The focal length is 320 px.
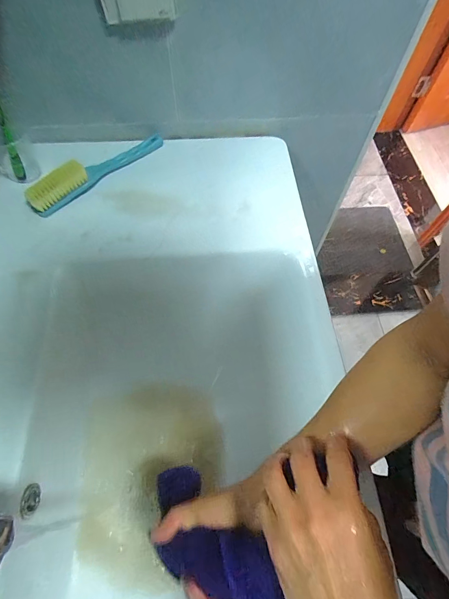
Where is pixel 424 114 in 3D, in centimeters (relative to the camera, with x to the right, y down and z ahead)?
(102.6, -94.9, 162.3)

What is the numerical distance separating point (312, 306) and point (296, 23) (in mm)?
354

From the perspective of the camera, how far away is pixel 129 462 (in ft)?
1.464

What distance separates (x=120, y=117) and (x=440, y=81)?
1717 mm

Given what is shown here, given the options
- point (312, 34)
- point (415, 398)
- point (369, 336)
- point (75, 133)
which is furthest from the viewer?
point (369, 336)

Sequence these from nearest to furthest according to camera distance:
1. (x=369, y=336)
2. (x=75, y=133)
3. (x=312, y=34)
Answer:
1. (x=312, y=34)
2. (x=75, y=133)
3. (x=369, y=336)

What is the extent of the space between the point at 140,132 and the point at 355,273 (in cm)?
112.8

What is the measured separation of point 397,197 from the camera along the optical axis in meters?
1.561

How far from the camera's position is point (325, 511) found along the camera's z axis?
218 mm

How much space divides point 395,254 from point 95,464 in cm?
143.3

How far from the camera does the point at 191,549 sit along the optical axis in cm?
28.8

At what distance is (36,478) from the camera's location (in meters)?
0.411

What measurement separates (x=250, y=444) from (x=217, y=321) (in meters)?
0.181

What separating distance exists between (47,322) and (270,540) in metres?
0.376

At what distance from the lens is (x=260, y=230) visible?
46.3 cm

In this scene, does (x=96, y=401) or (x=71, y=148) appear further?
(x=71, y=148)

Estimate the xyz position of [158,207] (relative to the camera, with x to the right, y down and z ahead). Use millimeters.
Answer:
(-99, -139, 477)

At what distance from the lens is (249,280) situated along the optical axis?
47.1cm

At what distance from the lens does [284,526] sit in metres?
0.223

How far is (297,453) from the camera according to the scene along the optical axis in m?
0.254

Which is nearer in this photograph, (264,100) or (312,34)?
(312,34)

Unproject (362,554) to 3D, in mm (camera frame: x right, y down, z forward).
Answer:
(87, 161, 200)

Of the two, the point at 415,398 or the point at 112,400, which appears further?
the point at 112,400
